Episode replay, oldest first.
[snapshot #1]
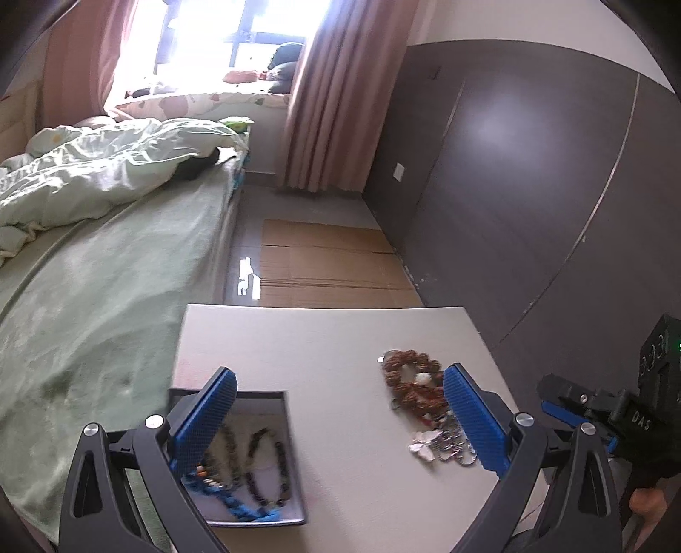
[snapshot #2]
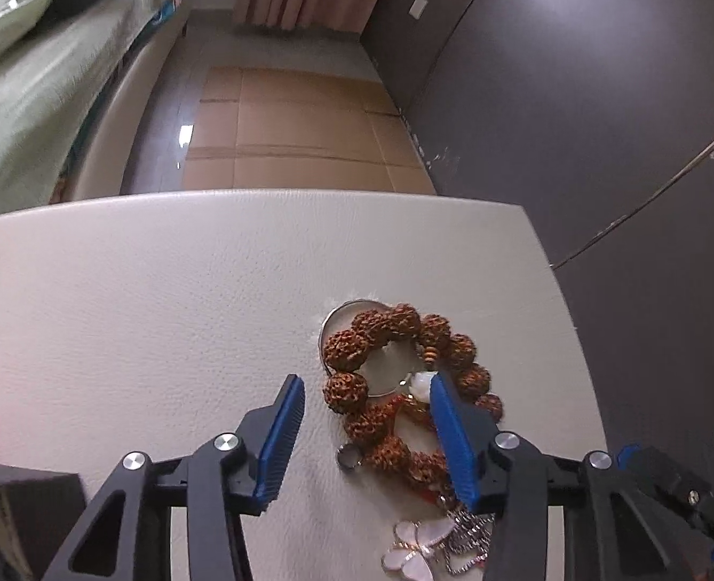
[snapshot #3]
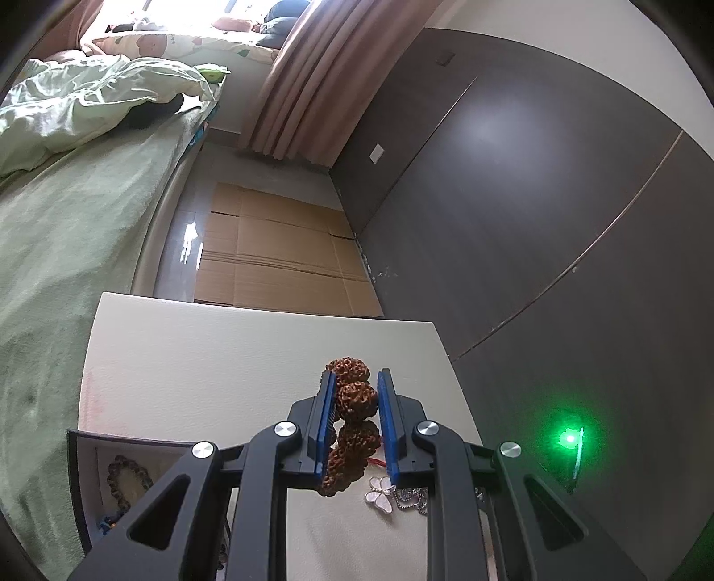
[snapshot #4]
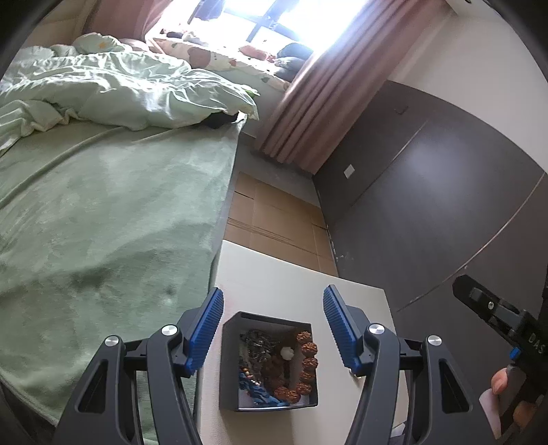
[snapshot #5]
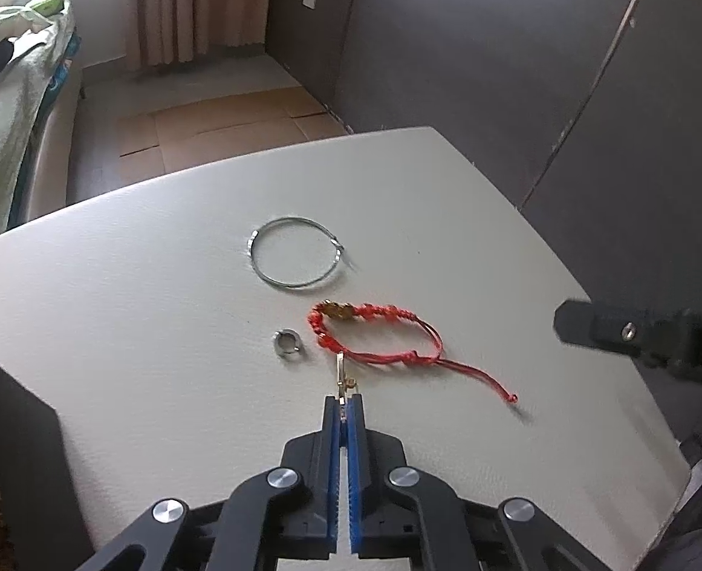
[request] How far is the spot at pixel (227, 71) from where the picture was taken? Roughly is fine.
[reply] About 1.29 m.
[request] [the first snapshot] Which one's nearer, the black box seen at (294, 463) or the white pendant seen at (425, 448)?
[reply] The black box.
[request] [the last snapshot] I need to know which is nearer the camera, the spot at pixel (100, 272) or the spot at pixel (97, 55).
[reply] The spot at pixel (100, 272).
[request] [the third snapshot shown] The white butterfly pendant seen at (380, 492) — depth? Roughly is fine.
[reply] About 0.22 m.
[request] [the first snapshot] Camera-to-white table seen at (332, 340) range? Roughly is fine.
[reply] About 0.33 m.
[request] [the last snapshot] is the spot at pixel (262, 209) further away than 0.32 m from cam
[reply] Nope.
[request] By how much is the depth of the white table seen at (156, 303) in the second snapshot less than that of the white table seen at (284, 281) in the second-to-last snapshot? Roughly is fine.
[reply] 0.24 m.
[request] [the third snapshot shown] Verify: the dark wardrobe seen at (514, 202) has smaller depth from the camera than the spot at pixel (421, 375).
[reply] Nope.
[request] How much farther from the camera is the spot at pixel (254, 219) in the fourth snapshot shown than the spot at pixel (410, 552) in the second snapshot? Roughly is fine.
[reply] 1.02 m.
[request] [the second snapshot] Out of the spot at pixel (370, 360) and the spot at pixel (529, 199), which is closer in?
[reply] The spot at pixel (370, 360).
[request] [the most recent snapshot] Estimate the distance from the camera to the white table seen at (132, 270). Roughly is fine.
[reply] About 0.18 m.
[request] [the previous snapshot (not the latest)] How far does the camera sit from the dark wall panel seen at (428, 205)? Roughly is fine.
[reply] About 0.77 m.
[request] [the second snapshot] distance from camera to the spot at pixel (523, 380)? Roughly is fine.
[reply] About 0.18 m.
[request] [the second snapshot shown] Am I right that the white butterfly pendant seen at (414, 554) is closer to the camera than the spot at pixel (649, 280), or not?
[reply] Yep.
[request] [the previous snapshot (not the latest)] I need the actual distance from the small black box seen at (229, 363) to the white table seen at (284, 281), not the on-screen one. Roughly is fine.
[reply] About 0.20 m.
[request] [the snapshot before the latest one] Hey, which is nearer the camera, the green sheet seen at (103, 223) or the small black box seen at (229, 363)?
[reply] The small black box.
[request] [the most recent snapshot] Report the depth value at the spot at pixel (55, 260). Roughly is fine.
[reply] About 0.17 m.
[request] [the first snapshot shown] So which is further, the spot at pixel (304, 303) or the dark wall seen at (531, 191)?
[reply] The spot at pixel (304, 303).
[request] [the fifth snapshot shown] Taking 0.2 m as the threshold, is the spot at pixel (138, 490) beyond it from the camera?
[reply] Nope.
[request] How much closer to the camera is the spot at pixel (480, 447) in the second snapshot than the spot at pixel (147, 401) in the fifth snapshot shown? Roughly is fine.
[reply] 0.07 m.
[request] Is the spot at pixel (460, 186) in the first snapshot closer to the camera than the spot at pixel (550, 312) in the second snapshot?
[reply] Nope.
